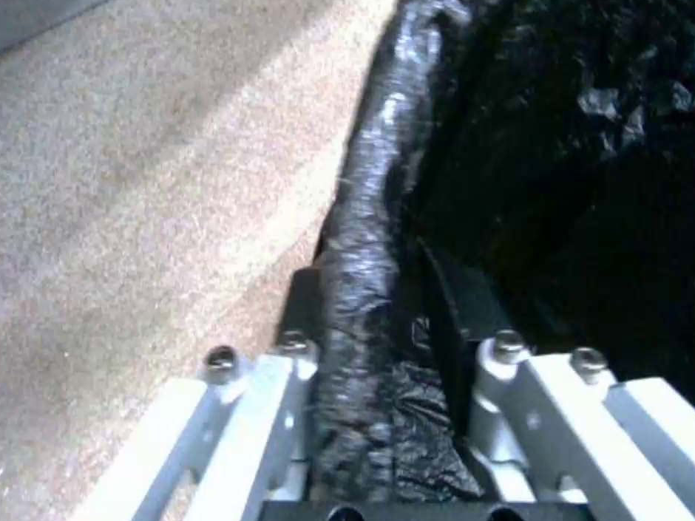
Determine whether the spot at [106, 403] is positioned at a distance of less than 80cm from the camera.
Yes.

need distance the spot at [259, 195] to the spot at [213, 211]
5.5cm

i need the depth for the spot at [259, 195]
I'd estimate 42.5cm.

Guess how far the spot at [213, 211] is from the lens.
I'd estimate 41.9cm.

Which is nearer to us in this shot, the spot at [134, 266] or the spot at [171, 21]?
The spot at [134, 266] is closer to the camera.

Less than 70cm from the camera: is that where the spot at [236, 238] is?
Yes.

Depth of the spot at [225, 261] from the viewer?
The spot at [225, 261] sits about 40.0cm away.

